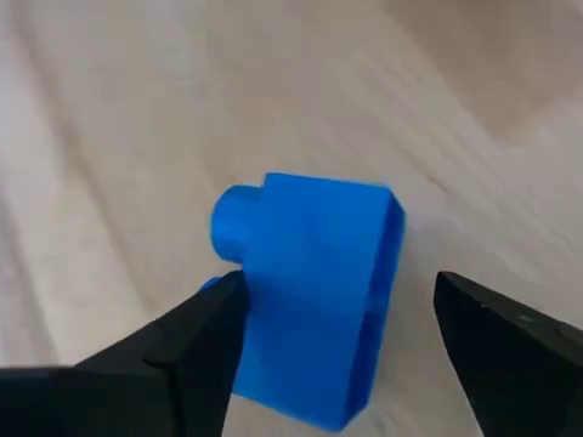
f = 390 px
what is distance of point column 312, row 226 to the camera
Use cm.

About 10.7 cm.

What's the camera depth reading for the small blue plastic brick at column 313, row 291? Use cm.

About 10.4 cm.

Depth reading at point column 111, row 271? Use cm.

About 15.7 cm.

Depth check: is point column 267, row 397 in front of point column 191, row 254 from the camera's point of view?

Yes.

